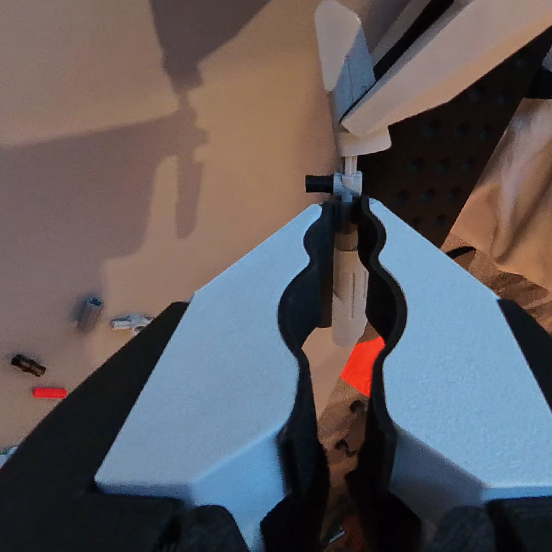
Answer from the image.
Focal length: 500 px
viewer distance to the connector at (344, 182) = 14 cm.
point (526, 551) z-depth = 6 cm.
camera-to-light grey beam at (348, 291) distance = 16 cm.
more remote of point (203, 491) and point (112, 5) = Point (112, 5).
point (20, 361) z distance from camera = 25 cm.
